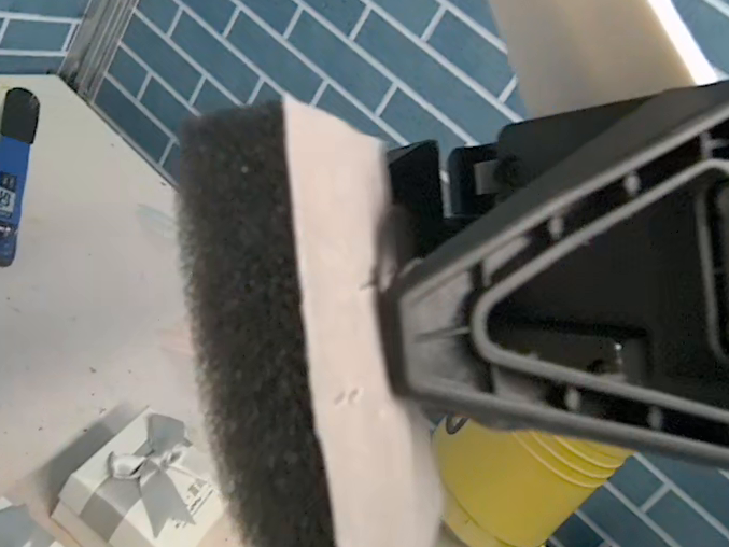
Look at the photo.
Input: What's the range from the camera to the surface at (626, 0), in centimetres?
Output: 14.4 cm
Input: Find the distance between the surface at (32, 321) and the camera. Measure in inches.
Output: 19.3 in
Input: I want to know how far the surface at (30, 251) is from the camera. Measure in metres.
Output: 0.533 m
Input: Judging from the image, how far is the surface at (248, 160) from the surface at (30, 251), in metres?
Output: 0.498 m
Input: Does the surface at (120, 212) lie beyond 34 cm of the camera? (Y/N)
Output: Y
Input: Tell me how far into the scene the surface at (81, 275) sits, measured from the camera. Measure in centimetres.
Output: 54.9 cm
